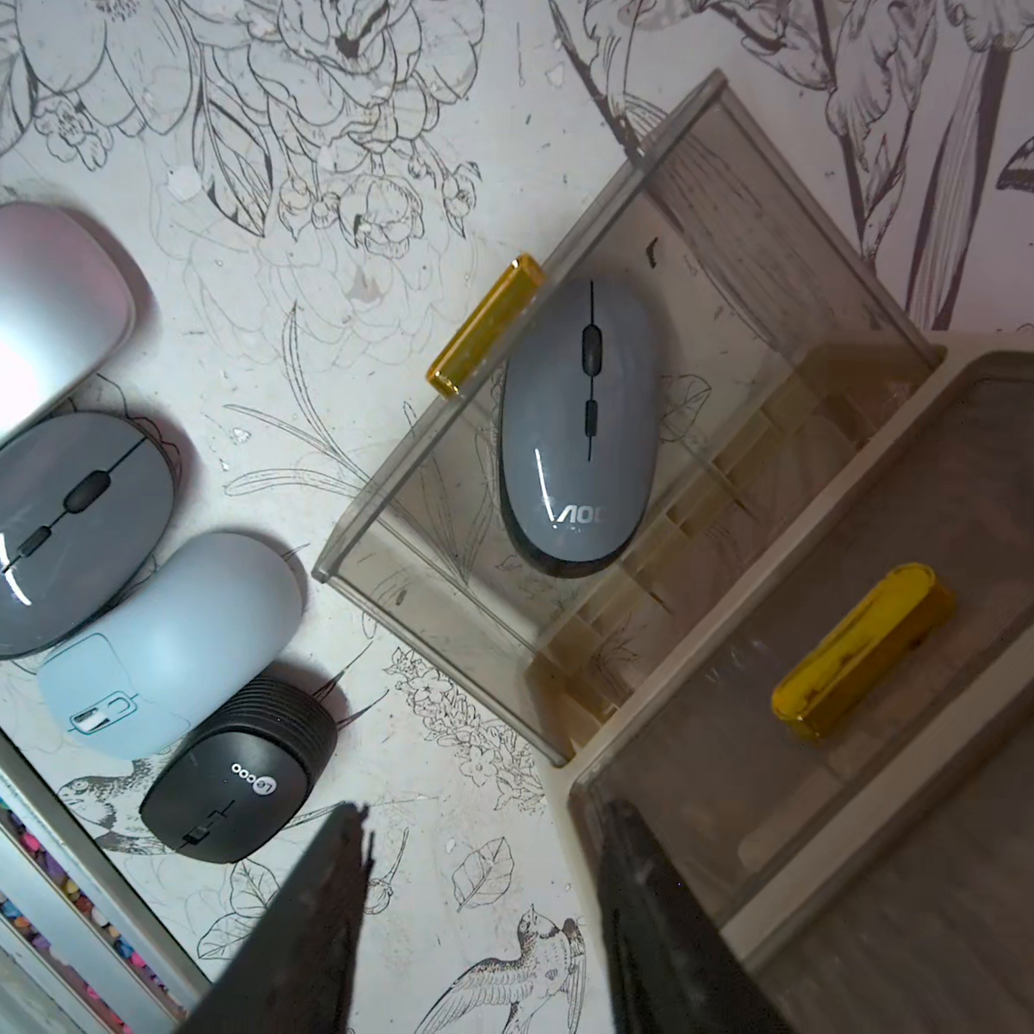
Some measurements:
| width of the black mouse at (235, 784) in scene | 6 centimetres |
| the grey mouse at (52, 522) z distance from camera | 21 centimetres |
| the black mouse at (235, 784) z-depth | 25 centimetres |
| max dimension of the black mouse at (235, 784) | 9 centimetres |
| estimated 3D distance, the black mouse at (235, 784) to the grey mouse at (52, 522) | 12 centimetres |
